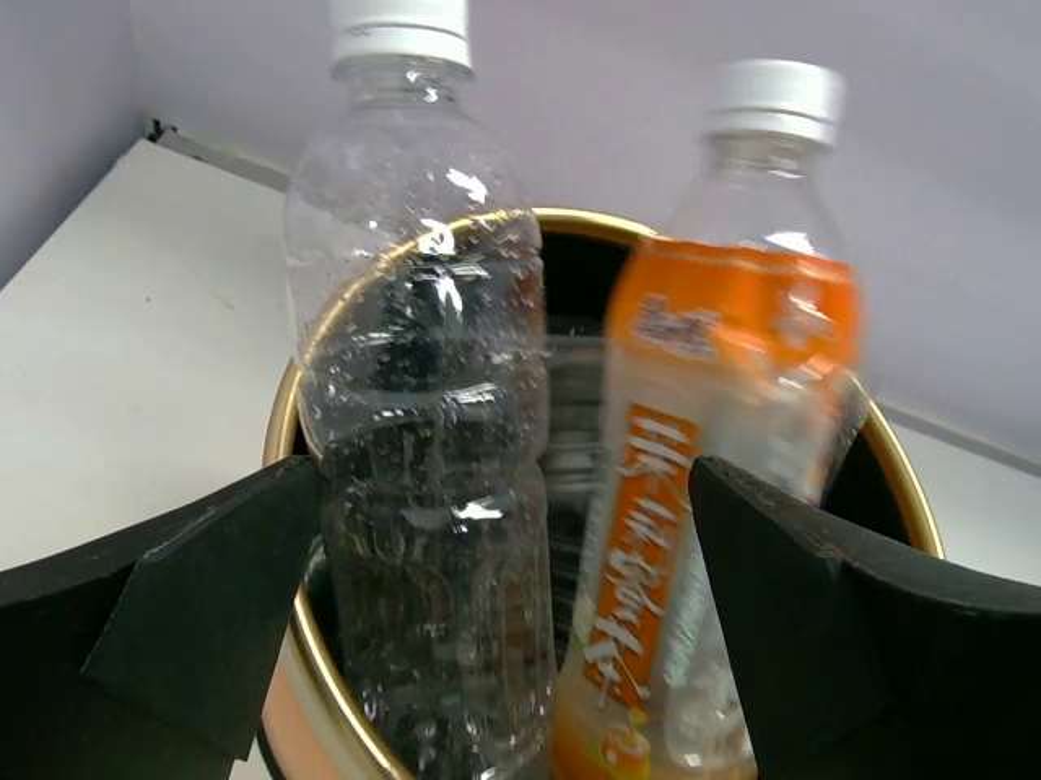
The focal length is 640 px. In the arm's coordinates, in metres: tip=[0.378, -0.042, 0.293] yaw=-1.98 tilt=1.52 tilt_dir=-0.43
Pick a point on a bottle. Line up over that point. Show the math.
Bottle: at (736, 329)
Spot straight below the gripper: (485, 491)
Offset right in the picture ~ 0.053 m
Offset up in the picture ~ 0.034 m
Picture right, in the arm's axes = (cos(yaw), sin(yaw)) = (cos(-1.98), sin(-1.98)) = (-0.398, -0.917)
Picture up, in the arm's axes = (-sin(yaw), cos(yaw)) = (0.917, -0.398)
Move = offset right * picture right + offset up * picture up = 0.053 * (-0.398, -0.917) + 0.034 * (0.917, -0.398) = (0.010, -0.062) m
Target = tip + move = (0.378, -0.042) + (0.010, -0.062) = (0.388, -0.104) m
Distance to move = sqrt(0.010**2 + (-0.062)**2) = 0.063 m
Lined up to begin with (within 0.02 m)? 0.063 >= 0.02, so no
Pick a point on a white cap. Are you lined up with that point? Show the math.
White cap: at (768, 96)
Spot straight below the gripper: (485, 491)
Offset right in the picture ~ 0.056 m
Offset up in the picture ~ 0.094 m
Picture right, in the arm's axes = (cos(yaw), sin(yaw)) = (cos(-1.98), sin(-1.98)) = (-0.398, -0.917)
Picture up, in the arm's axes = (-sin(yaw), cos(yaw)) = (0.917, -0.398)
Move = offset right * picture right + offset up * picture up = 0.056 * (-0.398, -0.917) + 0.094 * (0.917, -0.398) = (0.064, -0.089) m
Target = tip + move = (0.378, -0.042) + (0.064, -0.089) = (0.442, -0.131) m
Distance to move = sqrt(0.064**2 + (-0.089)**2) = 0.110 m
Lined up (within 0.02 m)? 0.110 >= 0.02, so no
